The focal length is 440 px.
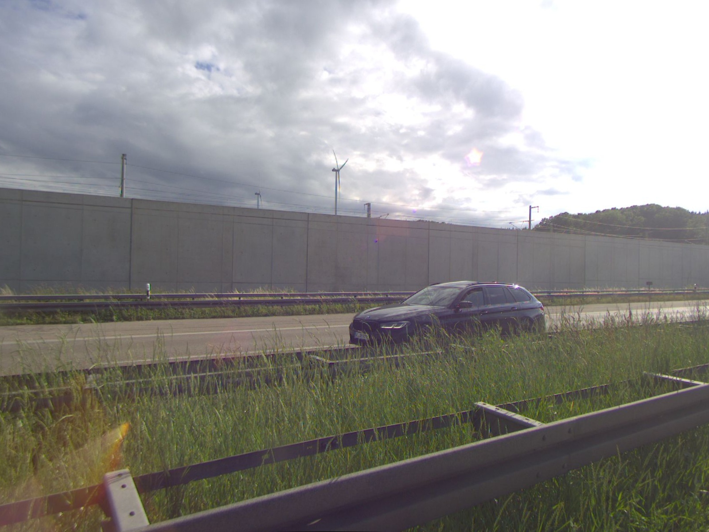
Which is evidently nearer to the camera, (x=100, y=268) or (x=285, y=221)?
(x=100, y=268)

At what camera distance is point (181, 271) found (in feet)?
75.3

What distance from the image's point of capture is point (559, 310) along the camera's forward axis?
5.81 m

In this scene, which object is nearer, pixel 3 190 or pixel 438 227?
pixel 3 190

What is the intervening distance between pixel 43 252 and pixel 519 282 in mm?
34267

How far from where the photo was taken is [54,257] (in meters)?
19.8

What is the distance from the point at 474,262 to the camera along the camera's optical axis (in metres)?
35.3

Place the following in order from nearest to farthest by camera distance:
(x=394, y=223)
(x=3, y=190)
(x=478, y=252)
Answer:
(x=3, y=190) → (x=394, y=223) → (x=478, y=252)

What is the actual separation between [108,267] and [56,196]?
153 inches

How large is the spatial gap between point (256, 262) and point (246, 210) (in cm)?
291

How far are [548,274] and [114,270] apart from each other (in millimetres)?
35352

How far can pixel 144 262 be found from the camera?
72.0 feet

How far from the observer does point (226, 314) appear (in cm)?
1732

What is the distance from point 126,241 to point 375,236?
51.0 ft

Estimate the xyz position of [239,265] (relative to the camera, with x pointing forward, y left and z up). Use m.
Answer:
(24.73, 6.58, 0.01)

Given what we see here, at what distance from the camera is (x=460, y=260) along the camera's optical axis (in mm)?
34408

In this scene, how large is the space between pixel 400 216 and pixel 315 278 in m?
8.04

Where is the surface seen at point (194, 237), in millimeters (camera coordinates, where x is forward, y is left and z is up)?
(23321, 8706, 1468)

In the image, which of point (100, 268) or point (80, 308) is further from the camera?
point (100, 268)

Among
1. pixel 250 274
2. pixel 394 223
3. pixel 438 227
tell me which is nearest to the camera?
pixel 250 274

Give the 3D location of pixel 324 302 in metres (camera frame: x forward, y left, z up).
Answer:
(20.75, 1.46, -1.67)

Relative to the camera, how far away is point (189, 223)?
2316cm

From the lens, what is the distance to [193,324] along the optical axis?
43.5 feet
